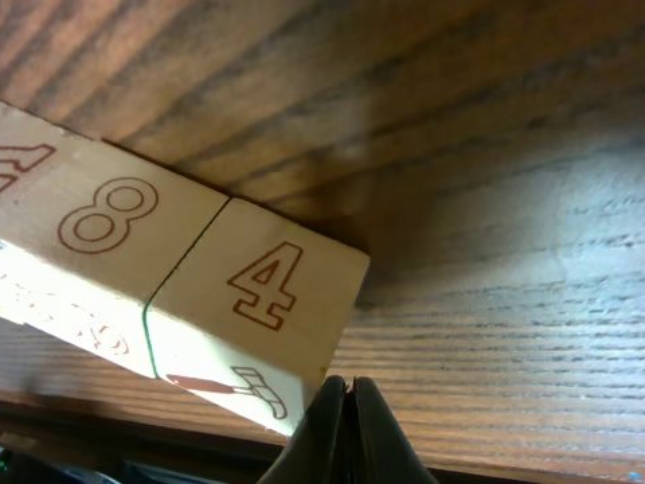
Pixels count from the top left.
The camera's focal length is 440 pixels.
What's the camera's distance to the surface at (x=465, y=164)? 67mm
Would the surface at (x=621, y=422) be more than 200mm from the camera in this shot? no
I need to know which of the surface at (x=573, y=377) and the surface at (x=54, y=389) is farther from the camera. the surface at (x=54, y=389)
